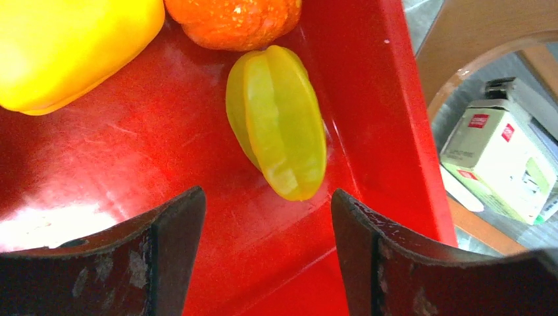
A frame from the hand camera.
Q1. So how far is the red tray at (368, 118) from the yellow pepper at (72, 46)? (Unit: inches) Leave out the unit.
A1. 6.2

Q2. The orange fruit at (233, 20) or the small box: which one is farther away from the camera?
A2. small box

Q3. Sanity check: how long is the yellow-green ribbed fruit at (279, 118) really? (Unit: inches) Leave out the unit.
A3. 3.6

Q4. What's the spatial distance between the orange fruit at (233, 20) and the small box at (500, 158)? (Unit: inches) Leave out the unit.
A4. 8.7

